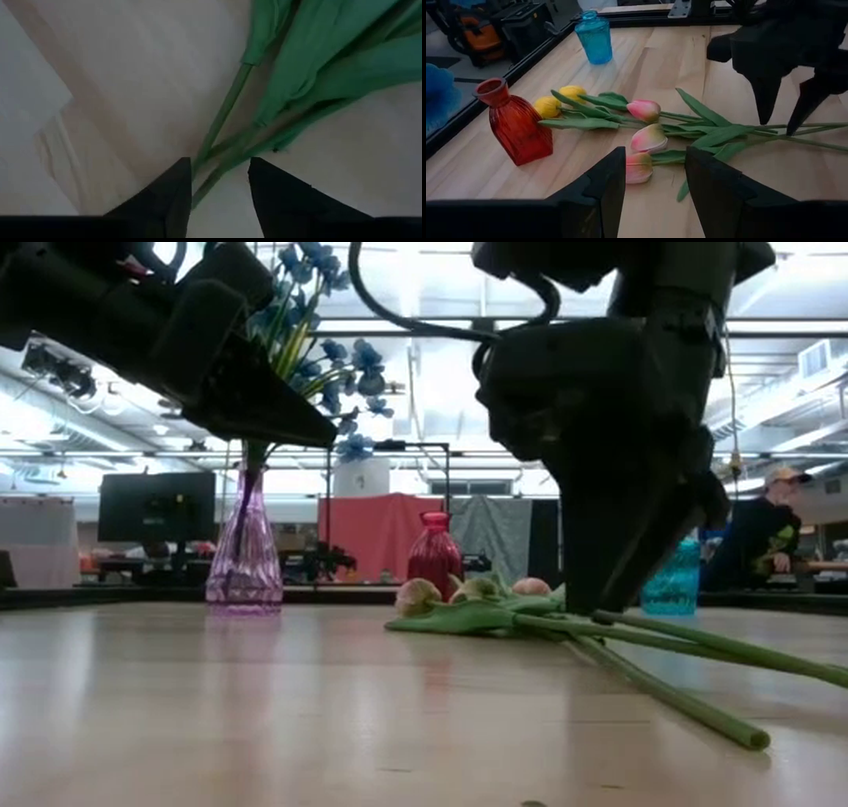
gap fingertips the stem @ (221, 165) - 0.5 in.
